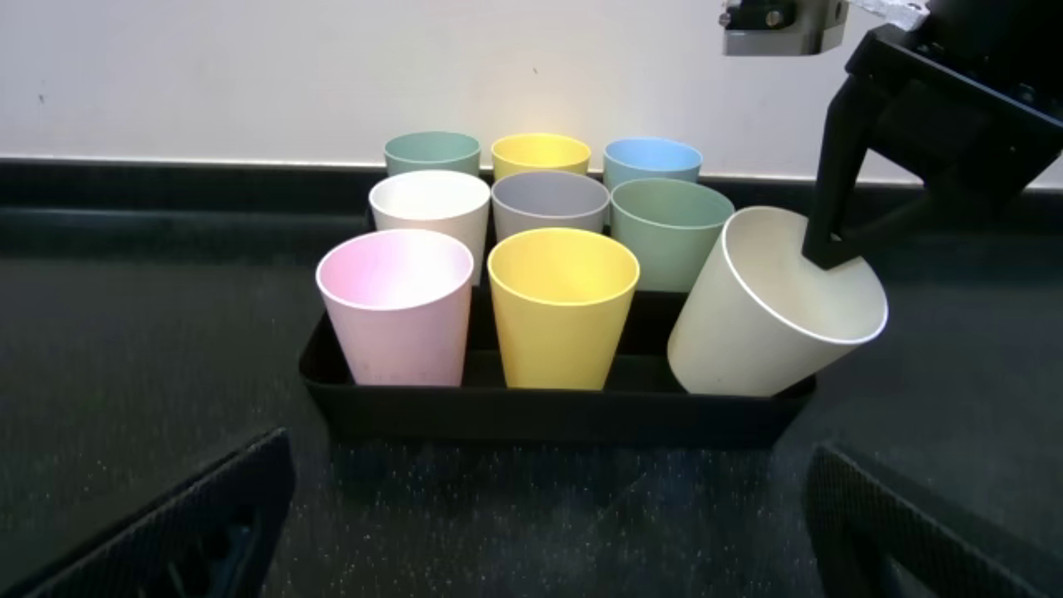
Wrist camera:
<question>Check whether the width of the yellow cup at (562, 308) is under 4.7 centimetres.</question>
<answer>No</answer>
<question>Need the farther of the black tray at (548, 412) and the grey cup at (552, 203) from the camera.</question>
<answer>The grey cup</answer>
<question>Find the depth of the cream cup at (773, 324).</question>
<answer>22.5 centimetres</answer>
